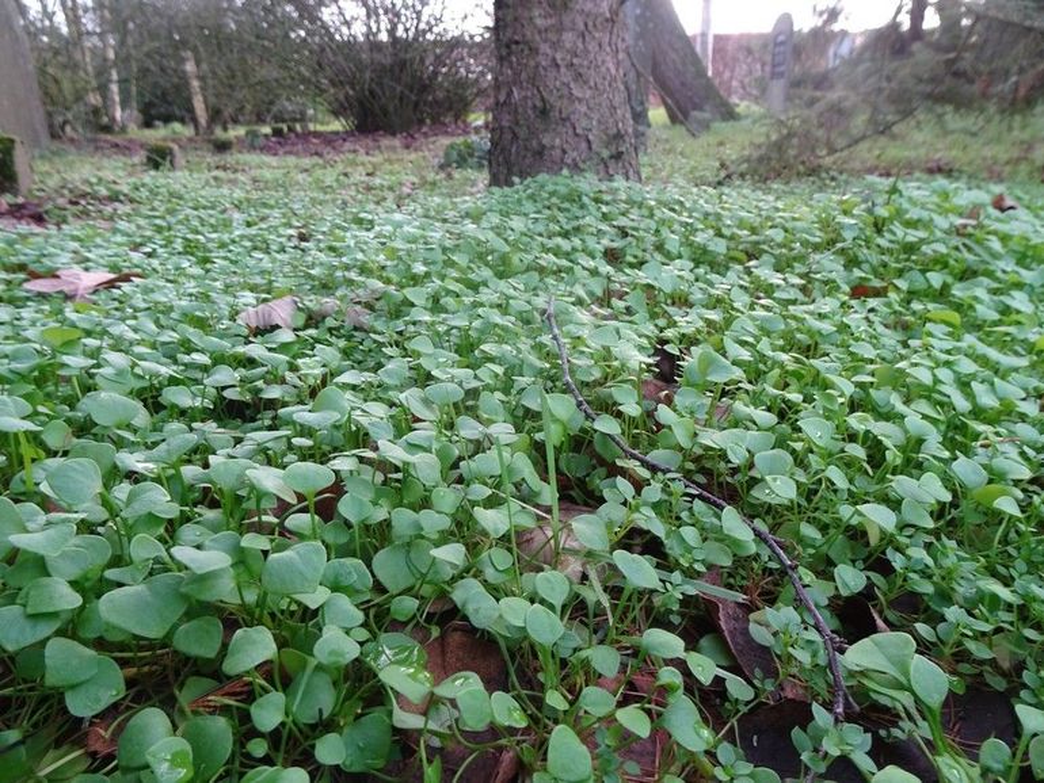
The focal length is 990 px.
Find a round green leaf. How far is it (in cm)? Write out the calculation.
Position in the image: (145, 606)
Opposite edges: (102, 617), (185, 598)
Span in the image = √((185 − 102)² + (617 − 598)²) = 85 px
Real span ≈ 2.3 cm
Depth = focal length × real span ÷ span in the image = 990 × 2.3 ÷ 85 = 26.8 cm
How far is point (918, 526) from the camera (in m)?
0.376
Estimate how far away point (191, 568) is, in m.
0.270
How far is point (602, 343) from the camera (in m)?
0.448
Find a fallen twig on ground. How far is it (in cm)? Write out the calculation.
Position in the image: (719, 504)
Opposite edges: (544, 317), (857, 707)
Span in the image = √((857 − 544)² + (707 − 317)²) = 500 px
Real span ≈ 17.6 cm
Depth = focal length × real span ÷ span in the image = 990 × 17.6 ÷ 500 = 34.8 cm
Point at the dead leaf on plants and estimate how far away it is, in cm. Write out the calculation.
Position in the image: (749, 645)
Opposite edges: (705, 577), (796, 701)
Span in the image = √((796 − 705)² + (701 − 577)²) = 154 px
Real span ≈ 5.3 cm
Depth = focal length × real span ÷ span in the image = 990 × 5.3 ÷ 154 = 34.1 cm
